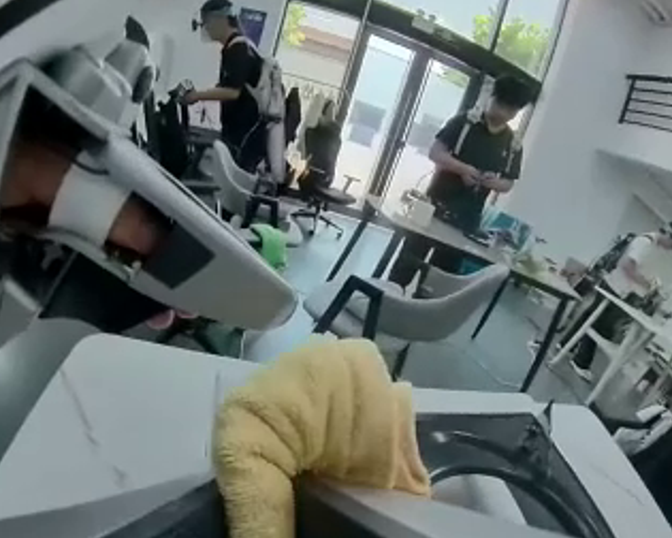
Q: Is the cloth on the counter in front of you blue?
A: No, the cloth on the counter is yellow.
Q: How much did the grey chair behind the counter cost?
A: I can't tell what the chair cost from a photo.
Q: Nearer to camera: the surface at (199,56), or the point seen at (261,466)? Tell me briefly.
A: Should be the point seen at (261,466).
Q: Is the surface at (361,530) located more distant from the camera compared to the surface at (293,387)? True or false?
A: false
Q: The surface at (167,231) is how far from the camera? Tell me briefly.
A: About 3.7 inches.
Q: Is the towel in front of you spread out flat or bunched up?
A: The towel is bunched up and draped over the edge of the counter.
